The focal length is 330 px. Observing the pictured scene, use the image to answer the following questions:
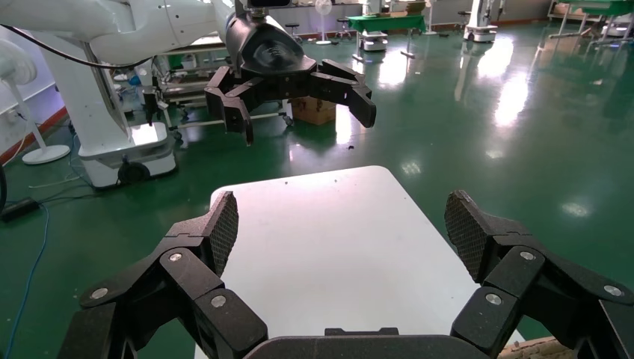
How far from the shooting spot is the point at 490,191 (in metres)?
2.051

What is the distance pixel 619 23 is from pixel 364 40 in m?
4.407

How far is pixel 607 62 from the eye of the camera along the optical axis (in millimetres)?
4421

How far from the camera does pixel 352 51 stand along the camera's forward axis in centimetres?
543.0

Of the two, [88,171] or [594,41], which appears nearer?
[88,171]

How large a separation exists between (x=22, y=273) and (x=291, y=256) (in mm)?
1625

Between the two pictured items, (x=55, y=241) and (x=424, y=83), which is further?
(x=424, y=83)

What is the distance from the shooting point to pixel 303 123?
117.76 inches

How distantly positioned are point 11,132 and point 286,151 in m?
2.380

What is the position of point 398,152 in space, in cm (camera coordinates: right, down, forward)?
(60.5, -23.1, 250.4)

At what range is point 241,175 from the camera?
2278mm

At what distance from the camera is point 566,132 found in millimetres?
2709

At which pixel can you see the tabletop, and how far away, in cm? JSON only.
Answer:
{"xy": [336, 231], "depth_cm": 81.9}

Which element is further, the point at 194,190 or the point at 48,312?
the point at 194,190

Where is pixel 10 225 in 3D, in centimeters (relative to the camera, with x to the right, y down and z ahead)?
(-179.0, 24.6, 187.1)

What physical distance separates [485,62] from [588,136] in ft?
7.651

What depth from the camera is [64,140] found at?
9.260 feet

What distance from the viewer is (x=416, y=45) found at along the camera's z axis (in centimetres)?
551.2
